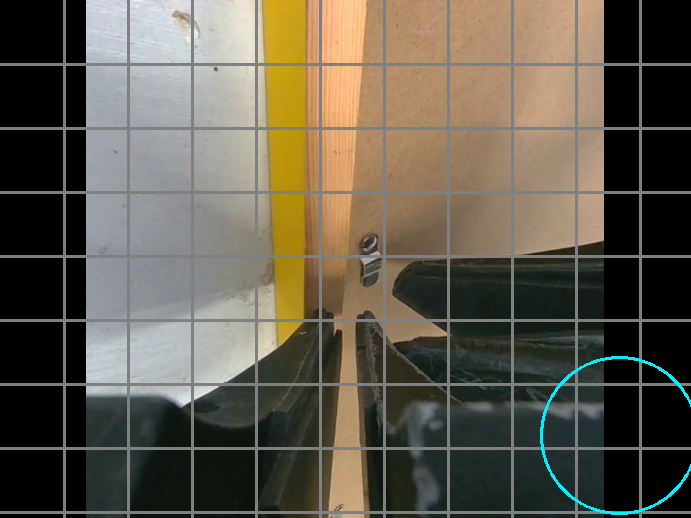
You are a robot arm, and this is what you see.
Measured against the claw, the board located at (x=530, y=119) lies right.
